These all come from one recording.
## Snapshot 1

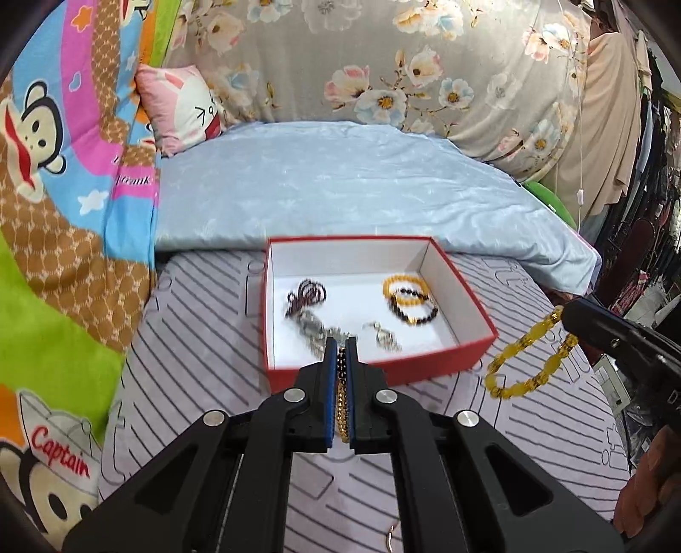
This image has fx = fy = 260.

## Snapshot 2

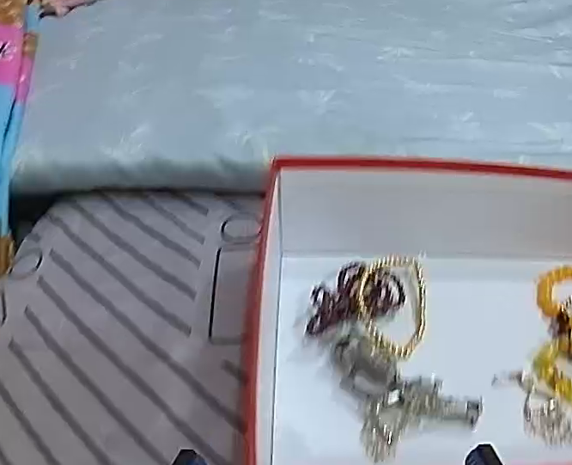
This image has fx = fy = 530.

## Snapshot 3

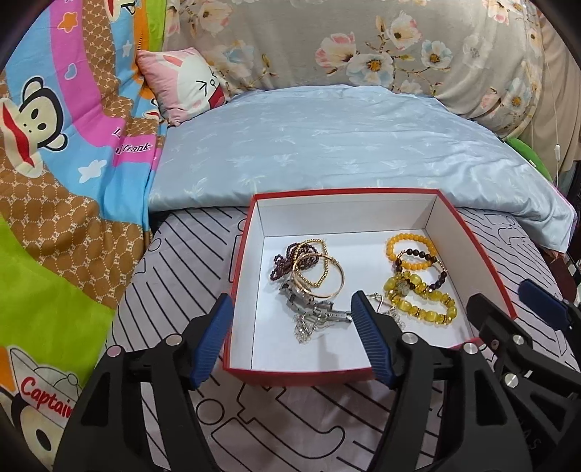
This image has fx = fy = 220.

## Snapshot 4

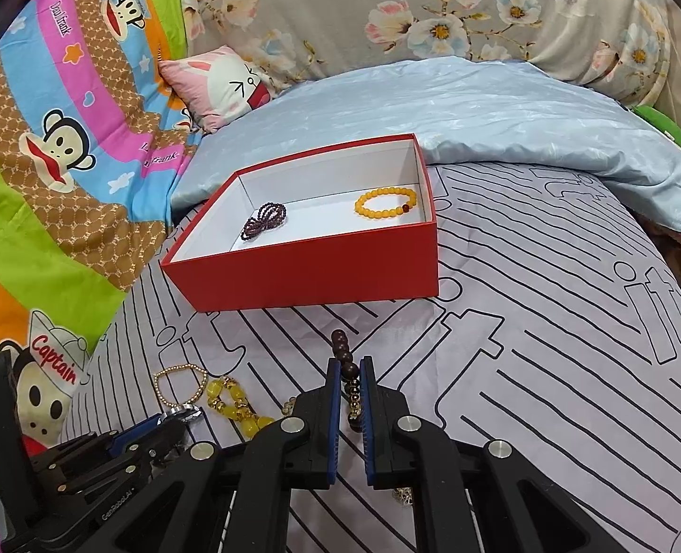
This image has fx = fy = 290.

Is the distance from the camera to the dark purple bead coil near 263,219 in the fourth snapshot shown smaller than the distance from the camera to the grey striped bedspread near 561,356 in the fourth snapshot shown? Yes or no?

no

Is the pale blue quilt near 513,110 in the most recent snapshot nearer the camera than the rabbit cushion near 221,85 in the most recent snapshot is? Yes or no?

yes

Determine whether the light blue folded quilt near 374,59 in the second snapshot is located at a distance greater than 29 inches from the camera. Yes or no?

no

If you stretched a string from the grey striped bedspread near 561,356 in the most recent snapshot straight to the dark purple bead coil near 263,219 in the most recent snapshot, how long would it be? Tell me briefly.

Approximately 12.7 inches.

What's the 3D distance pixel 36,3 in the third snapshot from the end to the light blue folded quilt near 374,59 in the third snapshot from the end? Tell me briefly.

About 20.5 inches.

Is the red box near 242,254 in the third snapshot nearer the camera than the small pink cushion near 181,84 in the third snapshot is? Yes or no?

yes

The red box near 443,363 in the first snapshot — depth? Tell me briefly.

Depth: 9.1 inches.

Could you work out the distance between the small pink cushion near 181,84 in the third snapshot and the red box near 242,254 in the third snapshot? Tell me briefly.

Estimated: 29.6 inches.

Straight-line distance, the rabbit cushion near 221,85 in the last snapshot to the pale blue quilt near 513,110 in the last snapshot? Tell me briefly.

~33.6 inches

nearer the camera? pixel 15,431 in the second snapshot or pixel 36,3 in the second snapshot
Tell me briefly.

Pixel 15,431 in the second snapshot, it seems.

